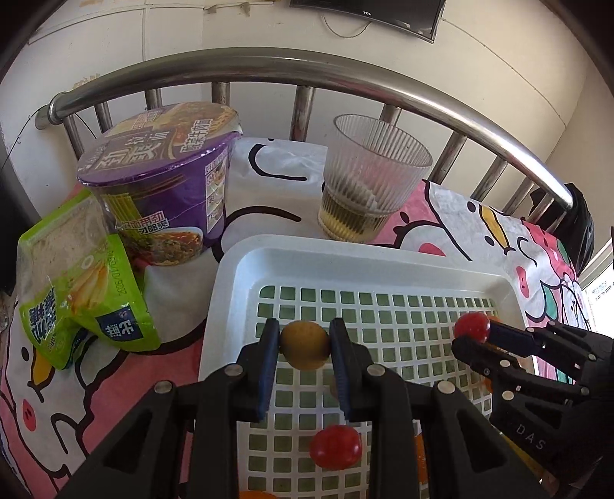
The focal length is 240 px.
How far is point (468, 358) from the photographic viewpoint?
0.398 feet

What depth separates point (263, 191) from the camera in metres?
0.26

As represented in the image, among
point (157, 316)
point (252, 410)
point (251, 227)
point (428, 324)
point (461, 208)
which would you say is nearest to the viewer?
point (252, 410)

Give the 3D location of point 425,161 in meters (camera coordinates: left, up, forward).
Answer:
(-0.099, 0.084, 0.160)

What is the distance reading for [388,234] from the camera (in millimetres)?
252

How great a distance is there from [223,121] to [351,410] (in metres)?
0.18

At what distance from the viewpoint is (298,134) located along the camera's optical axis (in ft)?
1.14

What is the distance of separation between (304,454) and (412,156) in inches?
9.67

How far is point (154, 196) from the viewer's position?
117 millimetres

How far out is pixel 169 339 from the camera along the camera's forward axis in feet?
0.47

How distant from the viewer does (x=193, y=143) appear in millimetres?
121

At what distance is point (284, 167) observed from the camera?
0.927 ft

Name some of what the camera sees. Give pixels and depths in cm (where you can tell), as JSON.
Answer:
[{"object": "brown kiwi", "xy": [305, 344], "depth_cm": 10.6}, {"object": "ribbed glass", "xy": [370, 192]}, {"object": "purple noodle cup", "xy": [165, 184], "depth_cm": 11.6}, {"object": "white slotted tray", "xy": [345, 257], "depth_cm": 17.8}, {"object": "green snack bag", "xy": [85, 280]}, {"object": "steel rail", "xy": [307, 69], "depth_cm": 25.1}]

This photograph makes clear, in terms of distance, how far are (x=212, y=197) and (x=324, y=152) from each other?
0.705 ft

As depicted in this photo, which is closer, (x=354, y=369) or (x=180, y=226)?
(x=354, y=369)

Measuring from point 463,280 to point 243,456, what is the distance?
0.24m

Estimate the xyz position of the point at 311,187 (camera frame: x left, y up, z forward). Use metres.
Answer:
(-0.010, 0.091, 0.270)

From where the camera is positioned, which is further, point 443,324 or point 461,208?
point 461,208
